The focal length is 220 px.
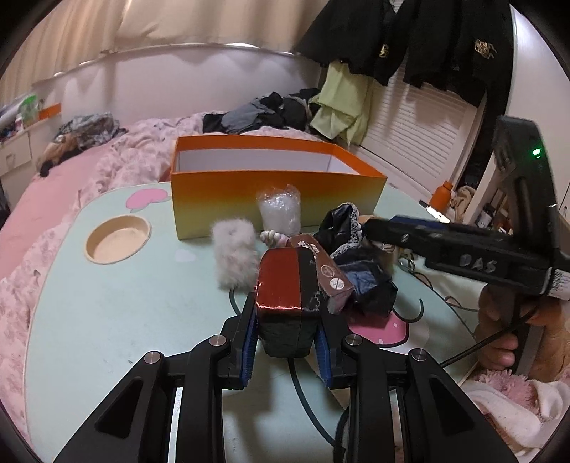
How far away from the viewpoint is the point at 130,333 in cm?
11.2

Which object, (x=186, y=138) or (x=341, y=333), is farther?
(x=186, y=138)

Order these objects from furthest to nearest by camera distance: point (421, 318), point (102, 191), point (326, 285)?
point (102, 191) > point (421, 318) > point (326, 285)

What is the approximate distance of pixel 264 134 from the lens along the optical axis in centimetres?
73.5

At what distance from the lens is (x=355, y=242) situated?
158 millimetres

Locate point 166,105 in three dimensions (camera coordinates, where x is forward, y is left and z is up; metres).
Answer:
(1.031, 0.745, 0.857)

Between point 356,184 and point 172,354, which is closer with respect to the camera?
point 172,354

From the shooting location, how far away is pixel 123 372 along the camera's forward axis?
9.0 cm

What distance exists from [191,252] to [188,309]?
6.0 cm

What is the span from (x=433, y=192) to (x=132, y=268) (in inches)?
40.58

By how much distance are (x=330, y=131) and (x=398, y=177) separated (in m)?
0.458

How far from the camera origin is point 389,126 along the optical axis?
35.83 inches

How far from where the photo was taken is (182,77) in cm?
95.3

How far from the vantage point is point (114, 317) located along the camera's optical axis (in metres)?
0.117

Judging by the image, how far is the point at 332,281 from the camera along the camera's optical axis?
12.9 cm

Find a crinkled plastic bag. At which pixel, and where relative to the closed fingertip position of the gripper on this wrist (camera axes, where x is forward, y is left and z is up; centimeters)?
(280, 210), offset (4.8, 0.4, 6.1)

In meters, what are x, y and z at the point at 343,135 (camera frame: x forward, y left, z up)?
(1.105, -0.328, 0.607)

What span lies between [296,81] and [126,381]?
169.8cm

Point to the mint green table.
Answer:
[107,303]

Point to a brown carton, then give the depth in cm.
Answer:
(326,271), 13.6 cm
